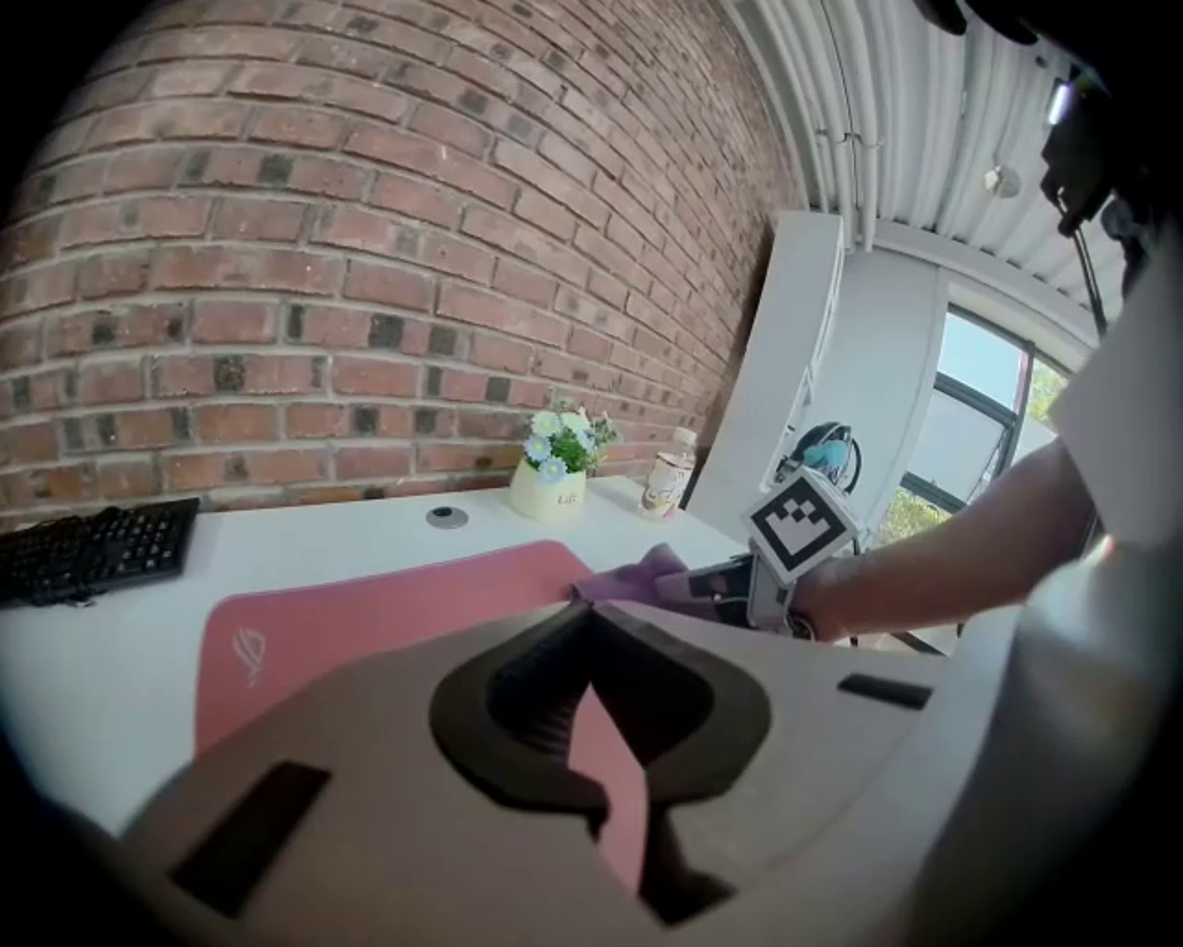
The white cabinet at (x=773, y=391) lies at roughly 93.3 centimetres from the camera.
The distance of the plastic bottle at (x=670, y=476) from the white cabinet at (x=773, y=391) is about 77.3 centimetres.
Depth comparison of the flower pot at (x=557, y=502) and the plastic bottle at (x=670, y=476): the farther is the plastic bottle.
